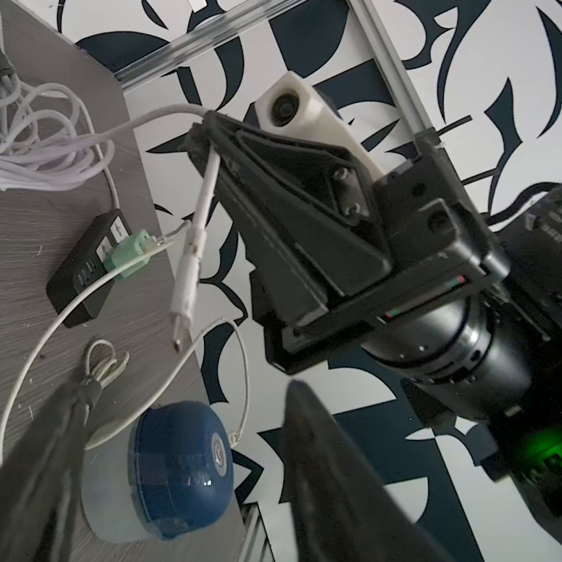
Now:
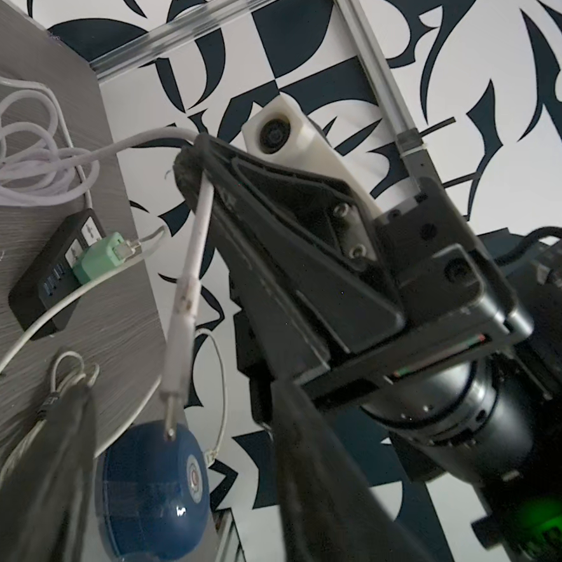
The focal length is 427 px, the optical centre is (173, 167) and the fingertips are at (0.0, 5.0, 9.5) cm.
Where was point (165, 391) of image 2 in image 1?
[174, 318]
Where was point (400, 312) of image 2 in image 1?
[386, 258]
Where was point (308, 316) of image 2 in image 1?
[307, 266]
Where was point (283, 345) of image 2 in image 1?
[287, 293]
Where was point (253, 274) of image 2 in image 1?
[257, 232]
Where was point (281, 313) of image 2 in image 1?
[283, 263]
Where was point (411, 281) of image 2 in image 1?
[399, 233]
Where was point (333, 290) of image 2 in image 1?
[327, 242]
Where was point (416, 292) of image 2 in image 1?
[402, 241]
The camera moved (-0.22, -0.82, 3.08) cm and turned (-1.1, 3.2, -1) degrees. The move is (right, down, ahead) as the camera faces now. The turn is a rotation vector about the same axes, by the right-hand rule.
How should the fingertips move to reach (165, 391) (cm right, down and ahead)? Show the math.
Same point in image 1: (174, 318)
Lens distortion: small
Corrected for the turn = (174, 318) rotated by (1.1, -3.2, 1) degrees = (148, 309)
Parallax in y = 309 - 391 = -82 px
Pixels from centre = 309 - 167 = 142 px
Depth = (focal length * move down - pixels from centre * move ahead) / parallax = (427 * (-0.82) - 142 * 3.08) / (-82) = (-350.14 - 437.36) / (-82) = -787.5 / (-82) = 9.6 cm
Right of the camera ~ -0.2 cm
Down from the camera ~ 4.7 cm
From the fingertips = (right, down, depth) - fingertips = (-0.2, 4.7, 9.6) - (0.0, 5.0, 9.5) = (-0.2, -0.3, 0.1) cm
If I closed now, would that point be between the fingertips? yes
